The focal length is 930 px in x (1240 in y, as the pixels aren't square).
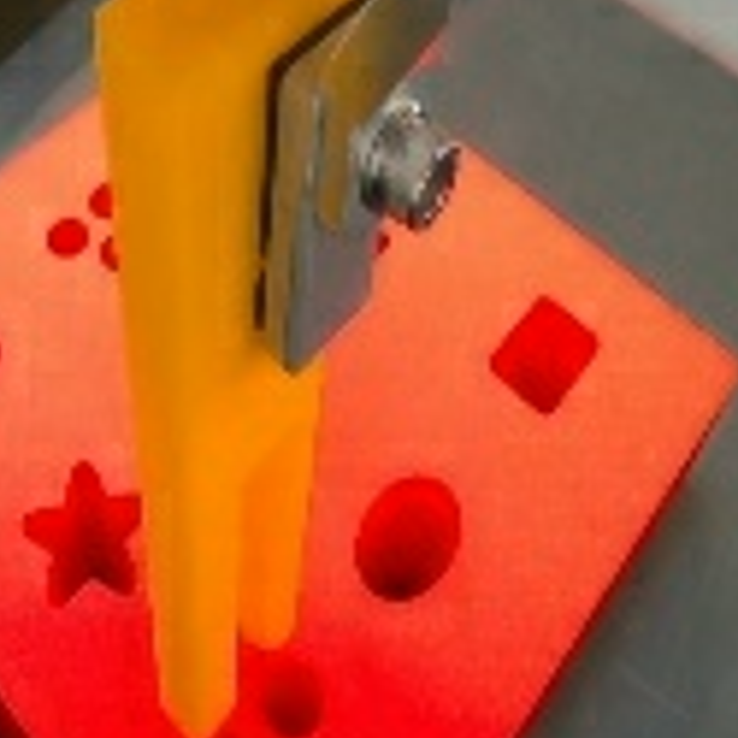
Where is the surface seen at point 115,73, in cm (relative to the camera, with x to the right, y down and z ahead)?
(-3.1, -2.7, 11.1)

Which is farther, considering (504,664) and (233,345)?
(504,664)

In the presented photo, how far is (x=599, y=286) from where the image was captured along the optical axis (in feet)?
1.110

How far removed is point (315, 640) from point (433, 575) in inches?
2.46

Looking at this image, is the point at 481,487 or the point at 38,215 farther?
the point at 38,215

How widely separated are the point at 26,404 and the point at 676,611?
8.88 inches

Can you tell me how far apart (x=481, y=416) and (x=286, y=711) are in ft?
0.312

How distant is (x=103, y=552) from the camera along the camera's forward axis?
281 millimetres

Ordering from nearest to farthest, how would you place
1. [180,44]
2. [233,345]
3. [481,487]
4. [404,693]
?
[180,44] → [233,345] → [404,693] → [481,487]

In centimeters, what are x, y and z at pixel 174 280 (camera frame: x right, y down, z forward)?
(-2.7, -0.9, 12.5)

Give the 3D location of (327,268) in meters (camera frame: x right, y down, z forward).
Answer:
(-0.006, -0.010, 0.132)

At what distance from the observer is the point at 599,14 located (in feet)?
1.680

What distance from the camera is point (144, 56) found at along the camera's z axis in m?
0.108

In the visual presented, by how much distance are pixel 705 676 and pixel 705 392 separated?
0.233 feet

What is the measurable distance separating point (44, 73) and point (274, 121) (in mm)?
359

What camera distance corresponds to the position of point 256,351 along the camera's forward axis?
5.81 inches

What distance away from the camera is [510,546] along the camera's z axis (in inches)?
10.99

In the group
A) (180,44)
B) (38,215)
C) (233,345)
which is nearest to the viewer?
(180,44)

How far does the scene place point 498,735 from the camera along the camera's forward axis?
250 millimetres

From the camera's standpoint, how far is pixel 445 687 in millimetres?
254

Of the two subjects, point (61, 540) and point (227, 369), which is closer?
point (227, 369)

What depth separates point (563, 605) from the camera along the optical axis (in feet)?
0.893
